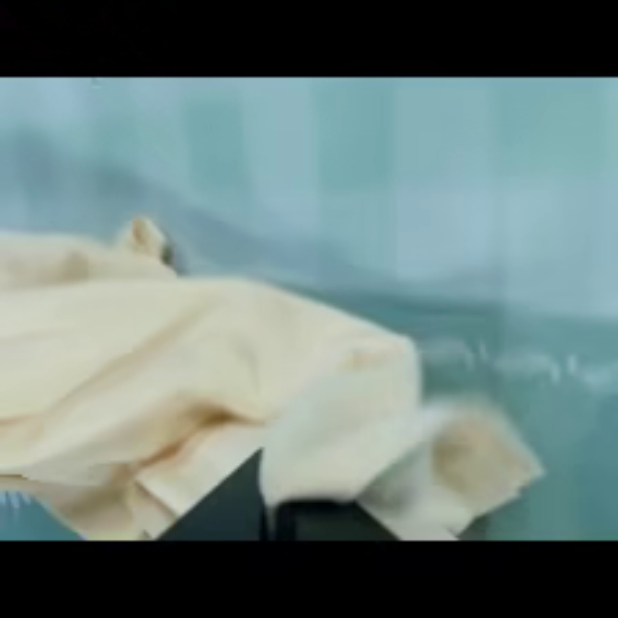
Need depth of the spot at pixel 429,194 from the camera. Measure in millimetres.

About 251 mm

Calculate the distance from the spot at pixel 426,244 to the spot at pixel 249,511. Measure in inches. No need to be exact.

About 6 in

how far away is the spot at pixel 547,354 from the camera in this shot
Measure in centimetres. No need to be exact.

About 24 cm

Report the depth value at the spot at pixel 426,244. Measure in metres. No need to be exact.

About 0.26 m

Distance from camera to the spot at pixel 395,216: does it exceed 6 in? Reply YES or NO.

YES

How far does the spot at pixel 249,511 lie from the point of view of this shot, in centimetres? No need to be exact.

About 15 cm

